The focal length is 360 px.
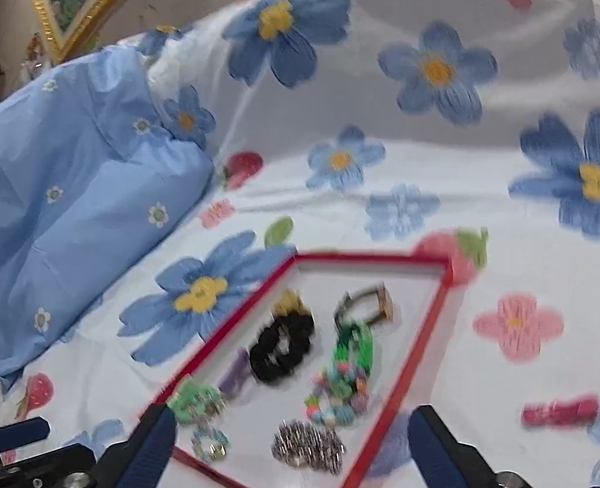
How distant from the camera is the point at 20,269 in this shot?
579 mm

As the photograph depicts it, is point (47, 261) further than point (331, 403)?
Yes

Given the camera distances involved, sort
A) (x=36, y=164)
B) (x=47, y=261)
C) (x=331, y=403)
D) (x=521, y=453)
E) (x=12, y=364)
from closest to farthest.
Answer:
(x=521, y=453), (x=331, y=403), (x=12, y=364), (x=47, y=261), (x=36, y=164)

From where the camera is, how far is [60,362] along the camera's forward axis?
455 millimetres

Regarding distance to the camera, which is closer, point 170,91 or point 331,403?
point 331,403

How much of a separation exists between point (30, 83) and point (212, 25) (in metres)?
0.548

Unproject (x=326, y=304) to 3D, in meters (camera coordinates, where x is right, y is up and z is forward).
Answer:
(0.029, -0.066, 0.389)

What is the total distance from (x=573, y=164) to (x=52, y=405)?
0.800 meters

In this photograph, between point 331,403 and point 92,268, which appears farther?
point 92,268

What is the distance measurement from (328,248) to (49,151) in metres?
0.712

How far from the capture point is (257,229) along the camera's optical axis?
599 millimetres

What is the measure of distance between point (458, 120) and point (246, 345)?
1.460 ft

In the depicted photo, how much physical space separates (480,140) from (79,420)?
0.665 meters

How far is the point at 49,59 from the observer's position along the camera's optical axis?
52.84 inches

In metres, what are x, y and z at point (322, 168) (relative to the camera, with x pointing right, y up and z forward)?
(0.039, 0.132, 0.619)

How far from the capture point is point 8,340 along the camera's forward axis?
0.519m

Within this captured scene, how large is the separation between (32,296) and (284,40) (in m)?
0.655

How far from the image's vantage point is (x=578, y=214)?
0.340 meters

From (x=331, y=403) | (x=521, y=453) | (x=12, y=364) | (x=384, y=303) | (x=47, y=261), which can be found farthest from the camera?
(x=47, y=261)

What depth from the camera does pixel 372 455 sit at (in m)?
0.201

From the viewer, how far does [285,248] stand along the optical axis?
52.2cm

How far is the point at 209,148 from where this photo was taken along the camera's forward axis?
79.8cm

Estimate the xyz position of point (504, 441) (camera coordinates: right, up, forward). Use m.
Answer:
(0.137, -0.121, 0.179)
